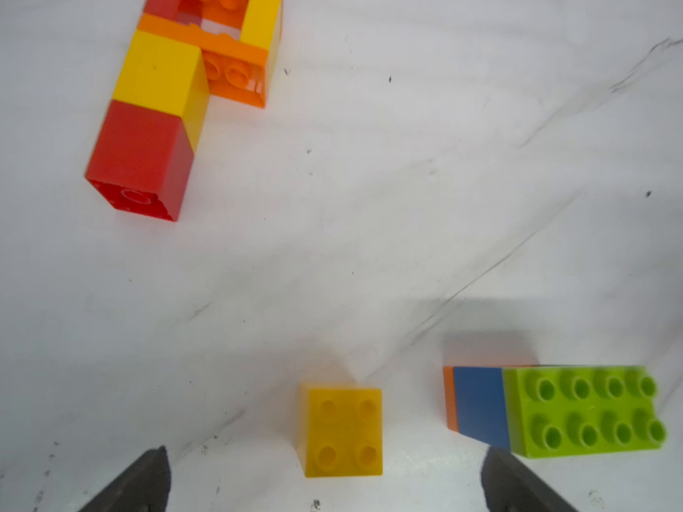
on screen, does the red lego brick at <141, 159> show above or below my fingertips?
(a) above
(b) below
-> a
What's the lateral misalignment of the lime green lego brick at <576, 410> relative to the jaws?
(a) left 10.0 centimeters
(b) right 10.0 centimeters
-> b
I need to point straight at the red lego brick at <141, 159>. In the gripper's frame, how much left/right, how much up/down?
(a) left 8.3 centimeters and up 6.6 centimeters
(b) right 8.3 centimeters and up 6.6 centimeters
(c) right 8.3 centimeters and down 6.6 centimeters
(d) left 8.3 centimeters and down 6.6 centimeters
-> a
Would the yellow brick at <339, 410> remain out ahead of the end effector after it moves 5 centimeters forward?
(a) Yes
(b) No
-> b
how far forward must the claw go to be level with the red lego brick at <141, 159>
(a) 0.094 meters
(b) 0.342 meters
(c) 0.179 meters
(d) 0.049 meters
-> a
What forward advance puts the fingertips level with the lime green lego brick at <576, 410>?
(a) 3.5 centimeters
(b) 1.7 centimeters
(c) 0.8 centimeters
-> a
